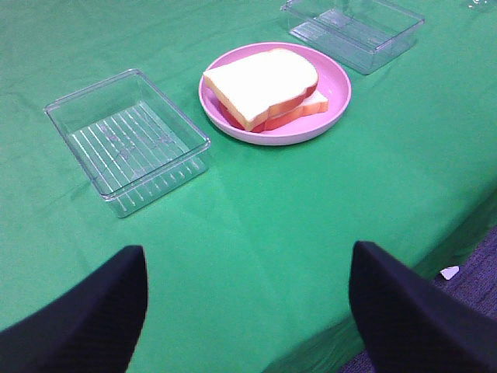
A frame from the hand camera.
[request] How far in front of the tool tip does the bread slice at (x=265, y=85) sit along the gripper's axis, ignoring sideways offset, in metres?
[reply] 0.419 metres
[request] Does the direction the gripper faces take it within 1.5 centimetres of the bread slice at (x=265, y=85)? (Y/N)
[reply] N
